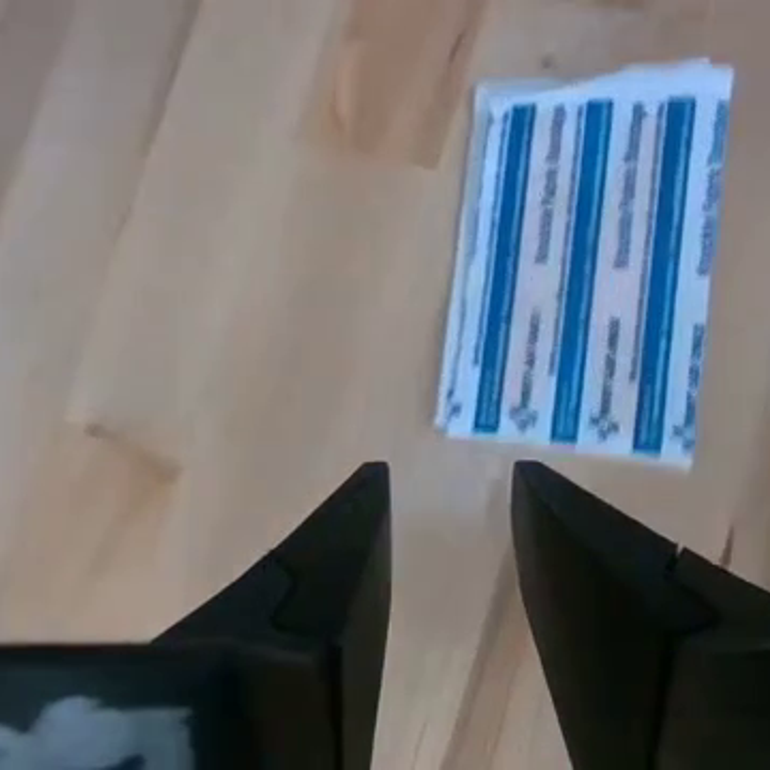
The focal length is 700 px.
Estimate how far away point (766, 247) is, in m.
0.154
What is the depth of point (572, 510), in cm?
9.0
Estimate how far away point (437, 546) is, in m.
0.163
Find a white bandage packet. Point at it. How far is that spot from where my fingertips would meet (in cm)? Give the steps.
Where the fingertips would meet: at (467, 499), depth ≈ 10.9 cm
White bandage packet: at (578, 317), depth ≈ 16.2 cm
Ahead = object depth - fingertip depth = 16.2 - 10.9 = 5.3 cm
Right of the fingertips ≈ 3.1 cm
Down from the fingertips ≈ -3.3 cm
Total distance = √(ahead² + right² + down²) = √(5.3² + 3.1² + (-3.3)²) = 7.0 cm
